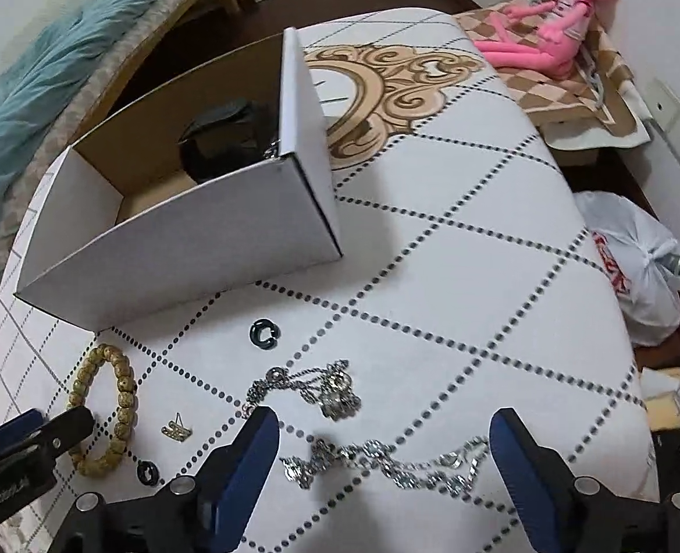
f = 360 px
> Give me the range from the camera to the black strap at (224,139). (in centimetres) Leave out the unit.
17
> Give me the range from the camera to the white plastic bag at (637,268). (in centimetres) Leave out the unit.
36
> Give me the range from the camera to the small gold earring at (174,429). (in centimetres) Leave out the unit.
15
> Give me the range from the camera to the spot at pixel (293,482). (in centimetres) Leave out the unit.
13
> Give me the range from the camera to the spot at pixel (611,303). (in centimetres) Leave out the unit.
12
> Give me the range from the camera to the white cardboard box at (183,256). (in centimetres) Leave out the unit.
15
